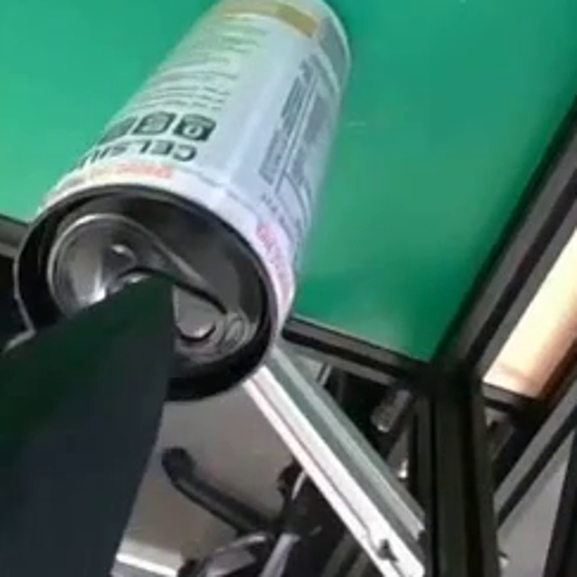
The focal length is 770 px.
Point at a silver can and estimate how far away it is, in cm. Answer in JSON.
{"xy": [195, 179], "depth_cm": 15.4}
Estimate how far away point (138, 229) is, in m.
0.15
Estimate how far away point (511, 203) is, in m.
0.31
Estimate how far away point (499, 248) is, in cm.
31.7
